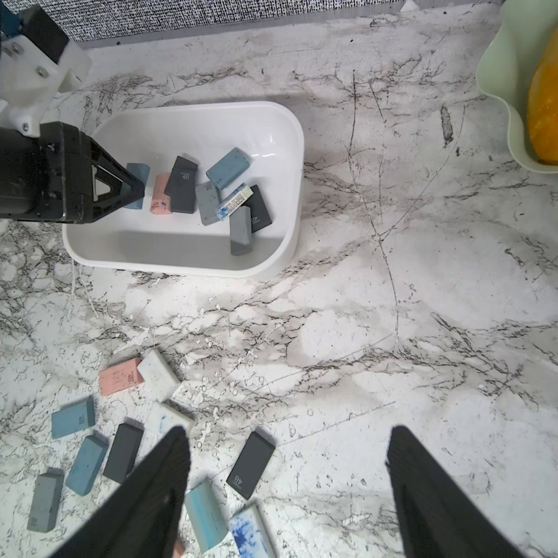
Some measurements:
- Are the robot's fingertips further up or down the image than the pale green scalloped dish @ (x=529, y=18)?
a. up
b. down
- b. down
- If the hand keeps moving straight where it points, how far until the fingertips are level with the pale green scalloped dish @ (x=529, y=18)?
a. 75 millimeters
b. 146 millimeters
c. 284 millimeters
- c. 284 millimeters
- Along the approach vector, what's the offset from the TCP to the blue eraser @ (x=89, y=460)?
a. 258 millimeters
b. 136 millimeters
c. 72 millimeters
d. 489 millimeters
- b. 136 millimeters
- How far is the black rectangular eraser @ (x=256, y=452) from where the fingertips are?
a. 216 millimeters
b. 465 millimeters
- a. 216 millimeters
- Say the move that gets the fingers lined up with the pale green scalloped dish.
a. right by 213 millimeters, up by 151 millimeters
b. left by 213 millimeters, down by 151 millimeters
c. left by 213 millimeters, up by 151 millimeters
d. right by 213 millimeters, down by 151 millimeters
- a. right by 213 millimeters, up by 151 millimeters
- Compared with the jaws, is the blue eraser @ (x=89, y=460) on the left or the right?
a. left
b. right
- a. left
